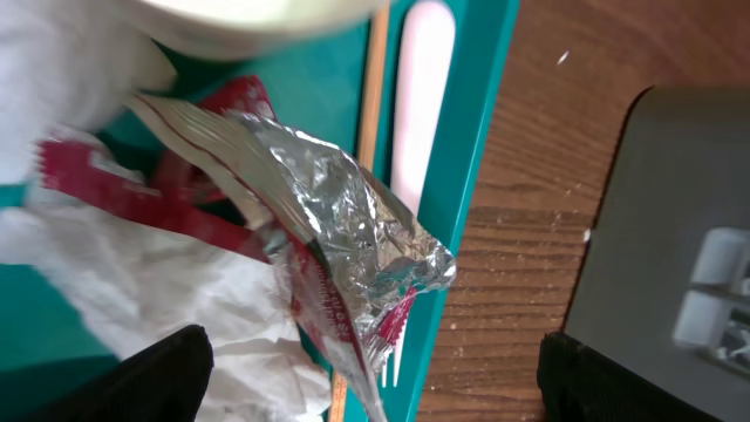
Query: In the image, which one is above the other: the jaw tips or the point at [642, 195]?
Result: In the image, the point at [642, 195] is above the jaw tips.
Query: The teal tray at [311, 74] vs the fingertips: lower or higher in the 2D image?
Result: The teal tray at [311, 74] is higher in the 2D image.
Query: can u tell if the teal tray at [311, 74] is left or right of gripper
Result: I'd say left.
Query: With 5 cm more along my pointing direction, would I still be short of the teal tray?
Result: yes
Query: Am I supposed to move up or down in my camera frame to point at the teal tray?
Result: Go up to aim at the teal tray.
